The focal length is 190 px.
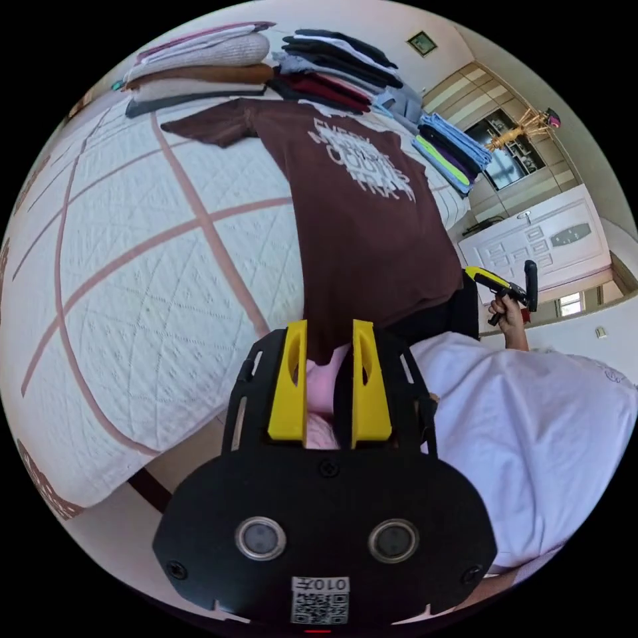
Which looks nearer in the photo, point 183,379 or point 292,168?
point 183,379

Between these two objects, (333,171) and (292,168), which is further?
(333,171)

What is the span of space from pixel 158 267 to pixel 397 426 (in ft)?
0.728

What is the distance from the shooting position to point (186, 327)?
0.486 ft

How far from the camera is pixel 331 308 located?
0.245 meters

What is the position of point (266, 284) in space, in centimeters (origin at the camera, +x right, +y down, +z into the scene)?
(-5.9, -4.5, 19.4)

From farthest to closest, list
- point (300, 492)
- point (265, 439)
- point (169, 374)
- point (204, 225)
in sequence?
point (204, 225) → point (169, 374) → point (265, 439) → point (300, 492)

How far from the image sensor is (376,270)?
281mm

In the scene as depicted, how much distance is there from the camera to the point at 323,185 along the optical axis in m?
0.244

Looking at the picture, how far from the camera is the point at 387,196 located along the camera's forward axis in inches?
12.51

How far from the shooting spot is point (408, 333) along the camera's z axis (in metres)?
0.364

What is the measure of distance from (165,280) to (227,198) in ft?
0.396

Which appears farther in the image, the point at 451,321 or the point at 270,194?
the point at 451,321

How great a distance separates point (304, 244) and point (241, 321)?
0.395 feet

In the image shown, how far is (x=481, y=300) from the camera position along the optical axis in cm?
198.4

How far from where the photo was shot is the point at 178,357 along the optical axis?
0.144m

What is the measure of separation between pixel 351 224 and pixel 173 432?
1.199ft

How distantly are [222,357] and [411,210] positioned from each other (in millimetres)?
463

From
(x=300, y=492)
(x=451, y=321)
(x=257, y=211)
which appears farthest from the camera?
(x=451, y=321)

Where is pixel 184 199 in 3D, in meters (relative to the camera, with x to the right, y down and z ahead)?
(-0.159, -0.146, 0.152)

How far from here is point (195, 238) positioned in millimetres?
155

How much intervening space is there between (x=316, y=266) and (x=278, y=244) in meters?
0.054

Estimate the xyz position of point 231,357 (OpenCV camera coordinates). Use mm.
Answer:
(-93, 34, 180)
